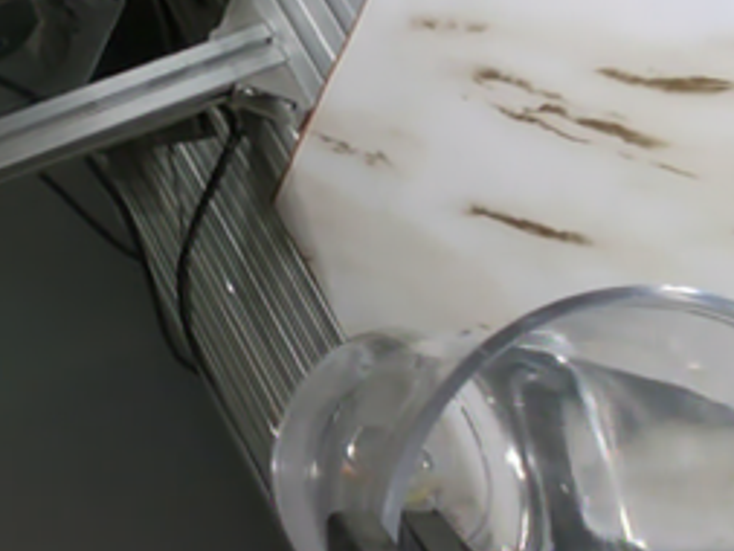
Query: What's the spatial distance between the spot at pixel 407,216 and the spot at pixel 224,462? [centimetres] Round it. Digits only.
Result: 53
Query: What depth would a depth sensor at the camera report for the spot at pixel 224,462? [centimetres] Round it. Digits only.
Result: 120
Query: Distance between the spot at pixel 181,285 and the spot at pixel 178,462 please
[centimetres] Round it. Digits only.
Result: 20
